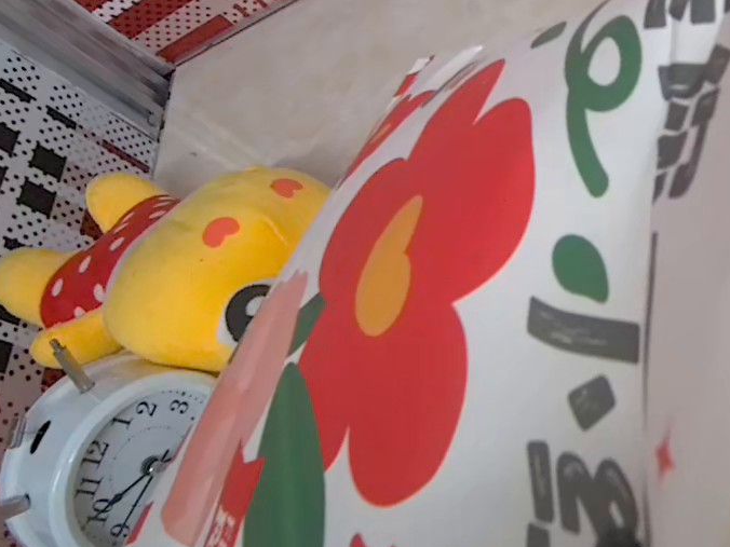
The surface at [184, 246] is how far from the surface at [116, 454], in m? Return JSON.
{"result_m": 0.086}
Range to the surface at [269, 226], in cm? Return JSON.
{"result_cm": 38.5}
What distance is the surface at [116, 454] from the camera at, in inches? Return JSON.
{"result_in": 15.4}
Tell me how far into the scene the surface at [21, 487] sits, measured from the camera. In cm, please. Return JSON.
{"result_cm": 38.9}
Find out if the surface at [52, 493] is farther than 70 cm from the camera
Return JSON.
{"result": false}
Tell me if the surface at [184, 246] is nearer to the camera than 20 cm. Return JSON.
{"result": false}
